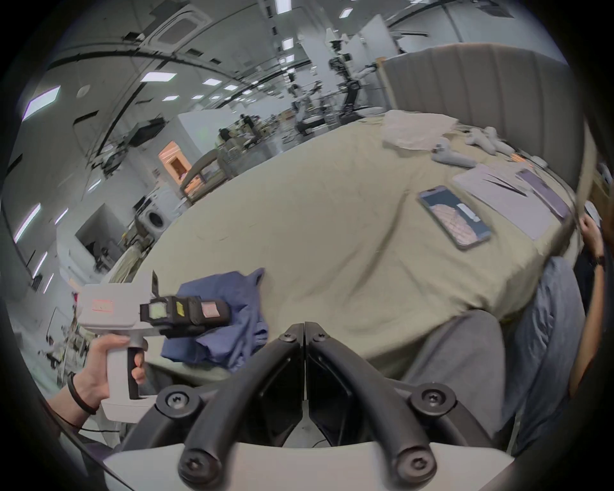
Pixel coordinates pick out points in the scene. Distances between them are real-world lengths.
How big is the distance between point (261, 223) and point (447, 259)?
43.4 cm

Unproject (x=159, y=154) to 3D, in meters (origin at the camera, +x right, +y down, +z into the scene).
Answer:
(-6.232, -3.831, 5.308)

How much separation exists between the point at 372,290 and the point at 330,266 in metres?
0.081

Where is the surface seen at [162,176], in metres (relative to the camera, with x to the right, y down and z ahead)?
(-6.195, -2.970, 5.787)

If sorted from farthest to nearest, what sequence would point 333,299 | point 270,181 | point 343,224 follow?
1. point 270,181
2. point 343,224
3. point 333,299

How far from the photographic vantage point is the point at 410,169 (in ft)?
1.254

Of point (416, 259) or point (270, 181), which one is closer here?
point (416, 259)

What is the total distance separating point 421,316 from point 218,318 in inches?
10.08

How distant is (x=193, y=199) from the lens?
5.687 ft

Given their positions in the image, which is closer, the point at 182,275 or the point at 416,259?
the point at 416,259

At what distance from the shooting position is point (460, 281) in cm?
17.8

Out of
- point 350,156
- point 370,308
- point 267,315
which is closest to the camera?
point 370,308

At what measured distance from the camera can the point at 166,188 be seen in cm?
252.5

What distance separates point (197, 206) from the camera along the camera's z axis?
1103 mm

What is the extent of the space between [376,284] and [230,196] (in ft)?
2.657

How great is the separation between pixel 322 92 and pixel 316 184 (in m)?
4.043

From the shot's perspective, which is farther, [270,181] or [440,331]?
[270,181]

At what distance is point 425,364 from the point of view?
0.138 m

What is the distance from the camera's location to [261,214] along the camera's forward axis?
51.6cm

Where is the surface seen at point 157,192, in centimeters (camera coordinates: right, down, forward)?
(-254.1, -90.9, 229.8)

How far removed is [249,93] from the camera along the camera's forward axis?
17.233 feet

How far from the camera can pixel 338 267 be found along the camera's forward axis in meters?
0.280

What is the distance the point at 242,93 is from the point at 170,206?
5961 millimetres
